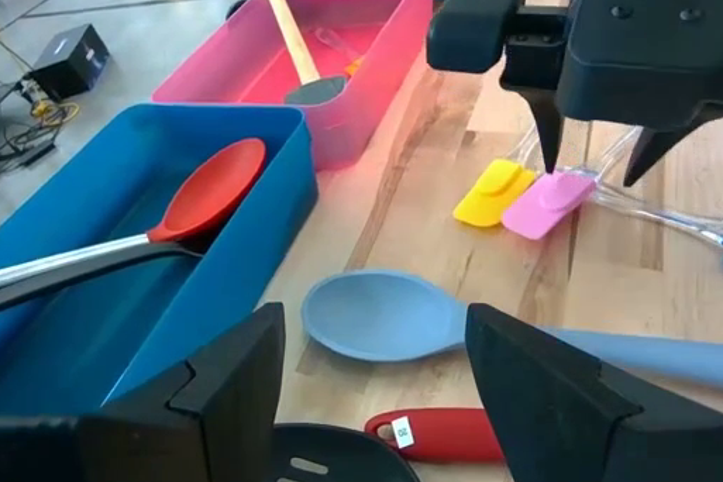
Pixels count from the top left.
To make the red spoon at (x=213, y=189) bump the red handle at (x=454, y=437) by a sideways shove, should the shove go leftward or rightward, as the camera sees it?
rightward
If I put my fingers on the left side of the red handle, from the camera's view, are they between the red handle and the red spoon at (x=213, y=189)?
yes
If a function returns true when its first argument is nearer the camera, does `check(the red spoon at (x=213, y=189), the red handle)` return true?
no
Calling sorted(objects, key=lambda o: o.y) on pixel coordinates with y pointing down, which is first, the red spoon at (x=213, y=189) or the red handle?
the red spoon
